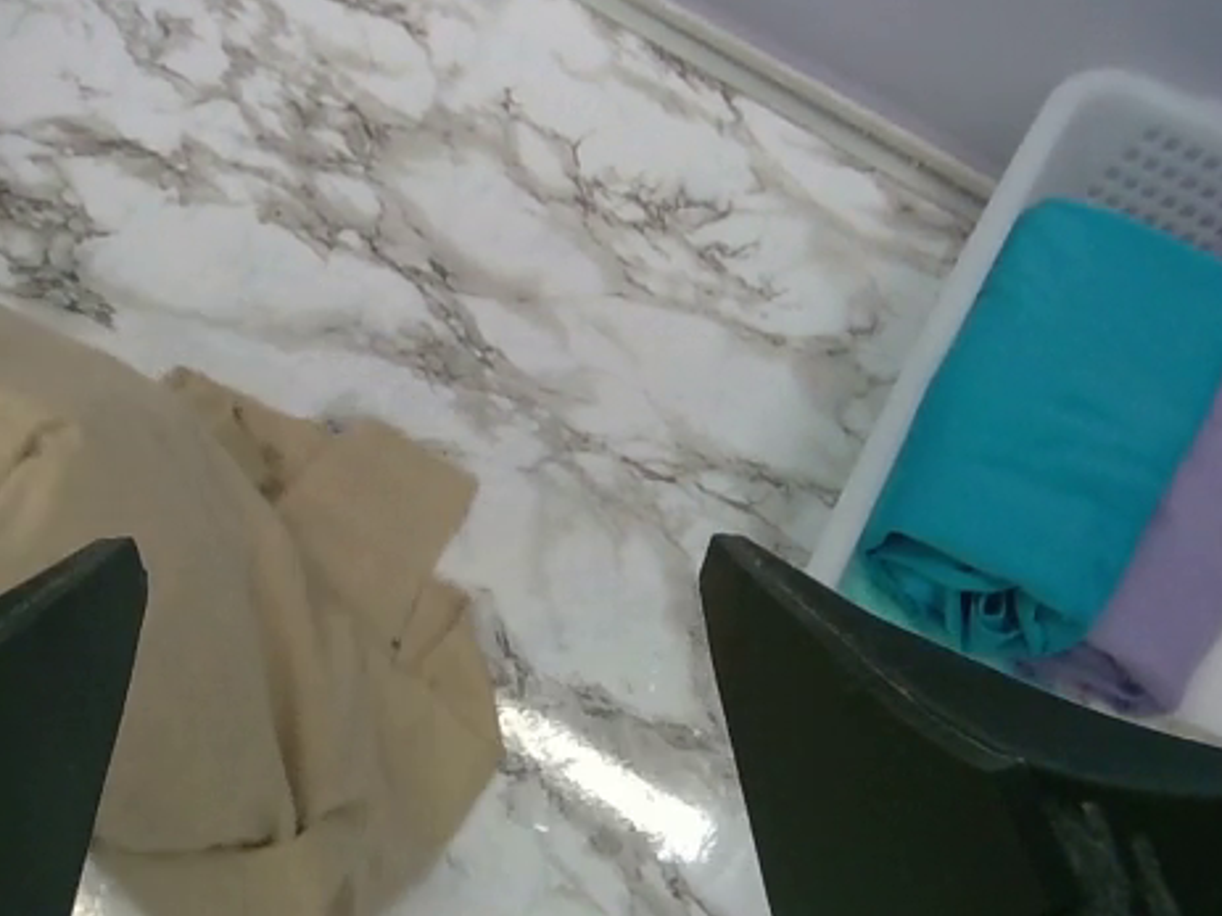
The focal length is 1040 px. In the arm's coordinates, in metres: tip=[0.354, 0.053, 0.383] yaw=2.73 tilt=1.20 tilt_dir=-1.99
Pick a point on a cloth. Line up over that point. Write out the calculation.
Cloth: at (1078, 378)
Where the gripper would land: (430, 717)
Gap right in the picture ≈ 0.272 m
Gap up in the picture ≈ 0.126 m
Picture right, in the arm's axes = (cos(yaw), sin(yaw)) = (cos(2.73), sin(2.73)) = (-0.916, 0.400)
Picture up, in the arm's axes = (-sin(yaw), cos(yaw)) = (-0.400, -0.916)
Move = gap right × picture right + gap up × picture up = 0.272 × (-0.916, 0.400) + 0.126 × (-0.400, -0.916) = (-0.300, -0.007) m
Target = tip + move = (0.354, 0.053) + (-0.300, -0.007) = (0.054, 0.046) m
Length of the move = √((-0.300)² + (-0.007)²) = 0.300 m
Lined up before moving (within 0.02 m)? 0.300 ≥ 0.02, so no
